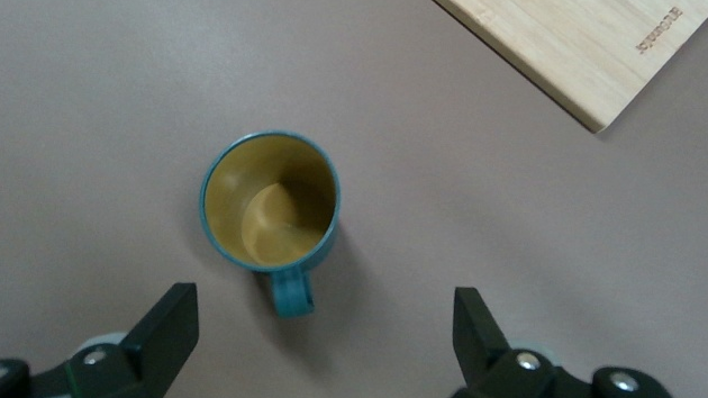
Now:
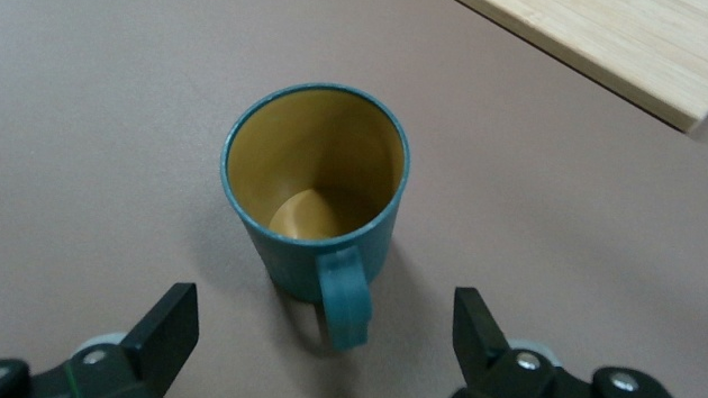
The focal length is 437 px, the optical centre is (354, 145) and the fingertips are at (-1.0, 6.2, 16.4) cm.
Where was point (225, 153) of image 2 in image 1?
[203, 189]
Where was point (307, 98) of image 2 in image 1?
[266, 140]
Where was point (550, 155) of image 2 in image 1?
[479, 154]
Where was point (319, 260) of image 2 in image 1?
[272, 276]
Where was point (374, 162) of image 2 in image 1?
[323, 177]
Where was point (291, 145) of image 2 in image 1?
[257, 164]
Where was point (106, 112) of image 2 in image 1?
[98, 103]
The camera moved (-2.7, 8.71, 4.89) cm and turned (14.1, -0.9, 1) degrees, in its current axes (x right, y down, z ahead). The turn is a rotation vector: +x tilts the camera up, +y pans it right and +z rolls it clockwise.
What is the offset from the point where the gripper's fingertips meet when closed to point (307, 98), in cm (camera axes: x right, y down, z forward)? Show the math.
Match in image 1: (266, 140)
Lens distortion: small
Corrected for the turn = (266, 140) rotated by (-14.1, 0.9, -1) degrees = (272, 251)
Parallax in y = 251 - 98 = 153 px
Pixels from centre = 251 - 145 = 106 px
Depth = (focal length * move down - pixels from centre * move ahead) / parallax = (437 * 8.71 - 106 * 4.89) / 153 = (3806.27 - 518.34) / 153 = 3287.93 / 153 = 21.5 cm
Right of the camera = (x - centre x) * depth / focal length = (307 - 354) * 21.5 / 437 = -2.3 cm
Down from the camera = (y - centre y) * depth / focal length = (98 - 145) * 21.5 / 437 = -2.3 cm
From the fingertips = (right, down, depth) - fingertips = (-2.3, -2.3, 21.5) - (-1.0, 6.2, 16.4) = (-1.3, -8.5, 5.1) cm
Would closing now pinch that exact spot? no
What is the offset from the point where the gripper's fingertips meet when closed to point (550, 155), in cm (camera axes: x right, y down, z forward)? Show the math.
Match in image 1: (479, 154)
Lens distortion: small
Corrected for the turn = (479, 154) rotated by (-14.1, 0.9, -1) degrees = (492, 262)
Parallax in y = 262 - 155 = 107 px
Pixels from centre = 262 - 145 = 117 px
Depth = (focal length * move down - pixels from centre * move ahead) / parallax = (437 * 8.71 - 117 * 4.89) / 107 = (3806.27 - 572.13) / 107 = 3234.14 / 107 = 30.2 cm
Right of the camera = (x - centre x) * depth / focal length = (550 - 354) * 30.2 / 437 = 13.5 cm
Down from the camera = (y - centre y) * depth / focal length = (155 - 145) * 30.2 / 437 = 0.7 cm
From the fingertips = (right, down, depth) - fingertips = (13.5, 0.7, 30.2) - (-1.0, 6.2, 16.4) = (14.5, -5.5, 13.8) cm
Would closing now pinch that exact spot? no
